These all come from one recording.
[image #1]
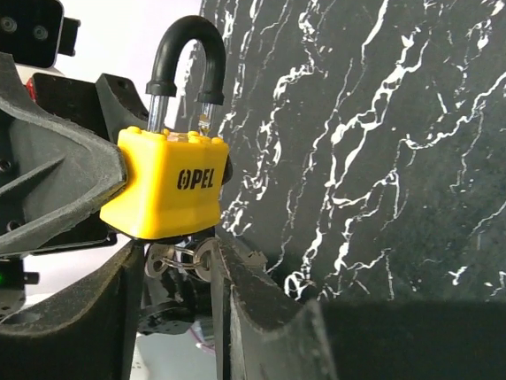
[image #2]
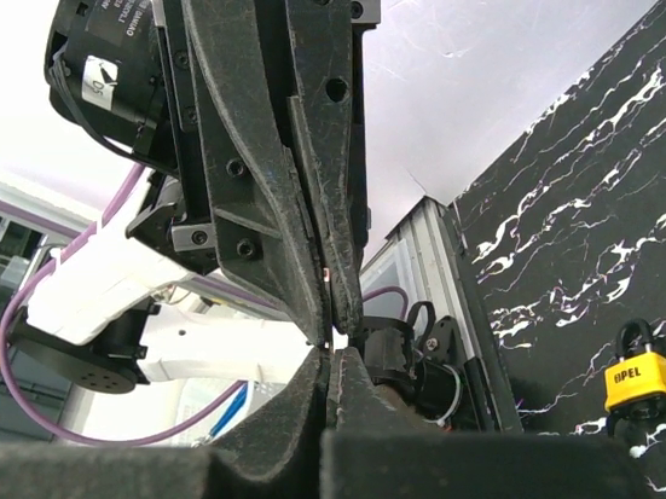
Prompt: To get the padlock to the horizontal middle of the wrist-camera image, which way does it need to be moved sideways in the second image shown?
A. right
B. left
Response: B

